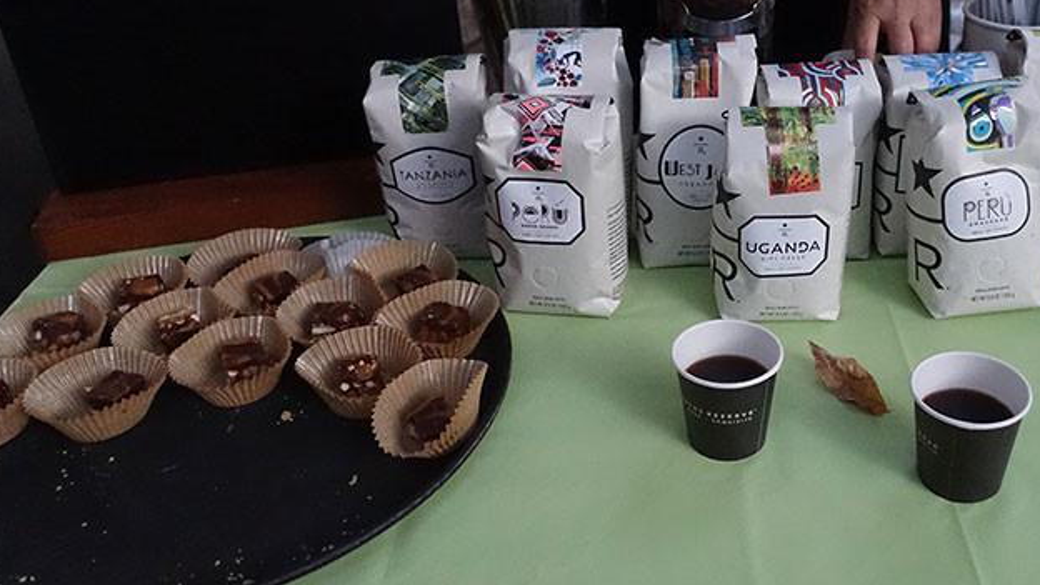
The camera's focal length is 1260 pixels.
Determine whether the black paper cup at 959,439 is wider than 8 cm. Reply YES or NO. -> NO
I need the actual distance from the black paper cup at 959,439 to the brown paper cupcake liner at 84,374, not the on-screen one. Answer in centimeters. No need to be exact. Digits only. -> 47
